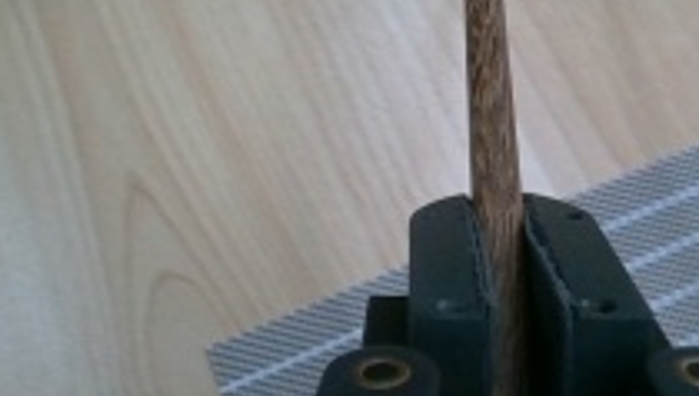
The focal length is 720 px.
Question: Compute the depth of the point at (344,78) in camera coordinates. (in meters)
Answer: About 0.221 meters.

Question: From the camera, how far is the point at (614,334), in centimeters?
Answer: Roughly 7.3 centimeters.

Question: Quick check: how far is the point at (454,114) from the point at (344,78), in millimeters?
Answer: The distance is about 35 millimeters.

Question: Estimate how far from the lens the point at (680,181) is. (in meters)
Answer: Close to 0.203 meters.

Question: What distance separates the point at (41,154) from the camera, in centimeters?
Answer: About 22.0 centimeters from the camera.

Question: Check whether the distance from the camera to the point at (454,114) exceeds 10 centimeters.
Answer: yes

